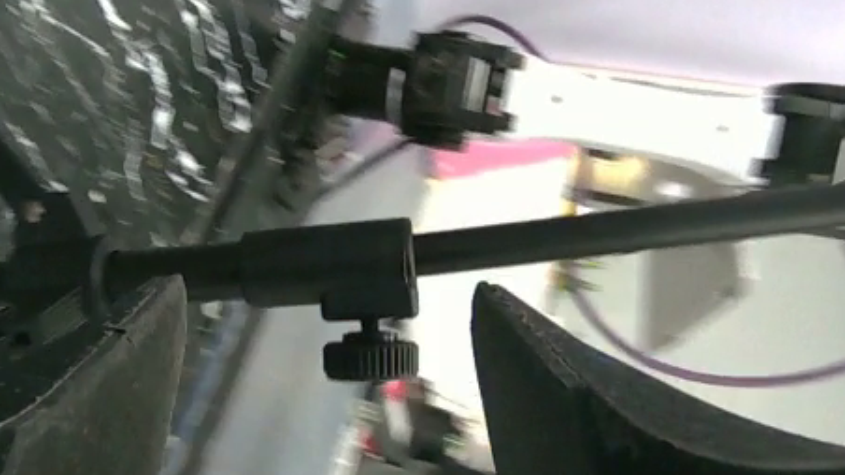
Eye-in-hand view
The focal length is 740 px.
The black pole located at (795, 210), left or right of the fingertips, and how much? (in cm)
Answer: right 10.2 centimetres
Guess how far the black pole located at (795, 210) is from the lens. (in cm)
Answer: 15.8 centimetres
